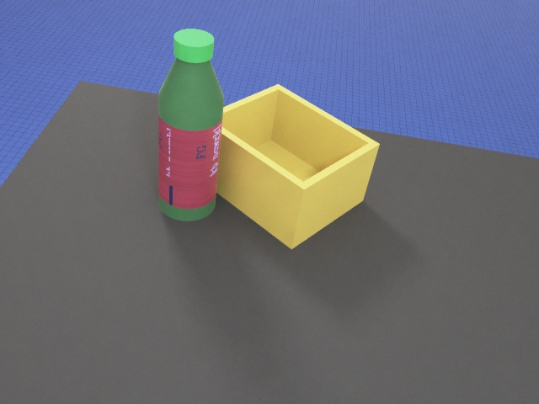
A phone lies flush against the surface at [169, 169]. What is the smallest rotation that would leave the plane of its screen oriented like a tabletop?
~90°
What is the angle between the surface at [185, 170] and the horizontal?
~90°
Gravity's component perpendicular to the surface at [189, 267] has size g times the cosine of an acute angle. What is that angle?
~0°
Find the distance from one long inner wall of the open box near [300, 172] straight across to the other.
~9.2 cm
